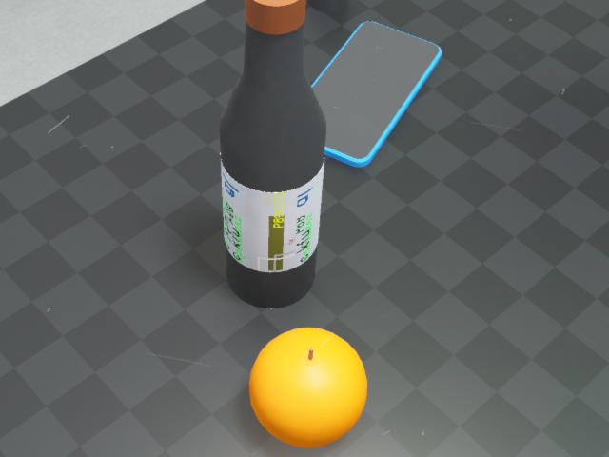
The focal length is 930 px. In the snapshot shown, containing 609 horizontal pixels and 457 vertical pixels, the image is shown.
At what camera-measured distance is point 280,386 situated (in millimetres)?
508

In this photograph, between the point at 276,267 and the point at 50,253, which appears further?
the point at 50,253

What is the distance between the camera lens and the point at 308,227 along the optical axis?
558 millimetres

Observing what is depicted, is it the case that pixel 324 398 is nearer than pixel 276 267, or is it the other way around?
pixel 324 398

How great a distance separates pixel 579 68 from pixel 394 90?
163mm

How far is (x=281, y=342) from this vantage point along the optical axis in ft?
1.723

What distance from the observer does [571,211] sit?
671 mm

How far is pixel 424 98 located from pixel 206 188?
0.638 feet

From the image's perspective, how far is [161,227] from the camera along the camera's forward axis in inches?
25.49

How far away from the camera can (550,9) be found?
2.682 feet

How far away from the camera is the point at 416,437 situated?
1.817ft

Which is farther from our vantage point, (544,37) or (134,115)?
(544,37)

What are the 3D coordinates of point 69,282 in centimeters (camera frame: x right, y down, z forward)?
(-15.5, 3.6, 61.5)

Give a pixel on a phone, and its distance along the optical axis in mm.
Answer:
(370, 89), 732 mm

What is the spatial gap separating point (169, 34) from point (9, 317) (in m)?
0.294

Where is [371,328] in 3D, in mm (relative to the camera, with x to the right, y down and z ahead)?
(43, 65, 601)

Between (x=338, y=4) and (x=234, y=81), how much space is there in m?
0.125

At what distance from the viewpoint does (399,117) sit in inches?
28.31
